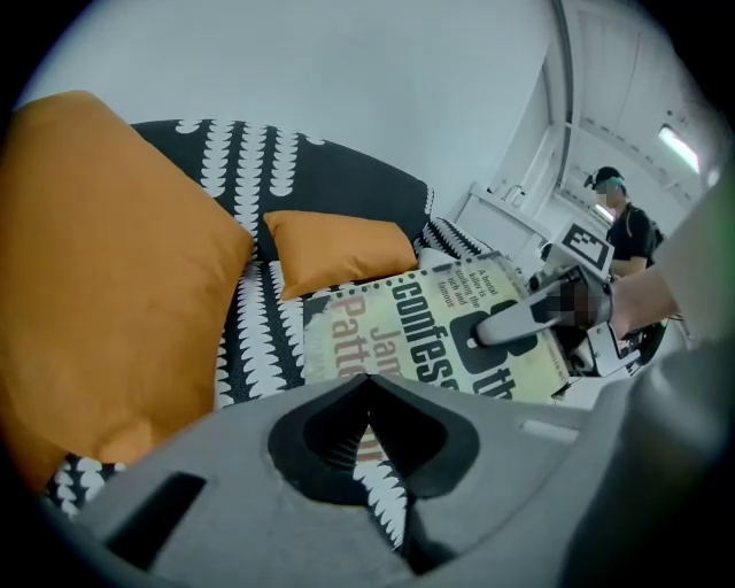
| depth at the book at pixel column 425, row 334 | 140 millimetres |
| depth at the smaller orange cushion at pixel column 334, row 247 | 318 millimetres |
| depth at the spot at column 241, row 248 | 259 millimetres |
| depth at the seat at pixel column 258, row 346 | 214 millimetres |
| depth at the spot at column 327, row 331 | 157 millimetres |
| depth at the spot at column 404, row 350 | 137 millimetres |
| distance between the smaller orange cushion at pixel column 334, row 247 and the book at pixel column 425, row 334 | 242 millimetres |
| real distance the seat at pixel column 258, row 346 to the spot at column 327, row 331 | 135 millimetres |
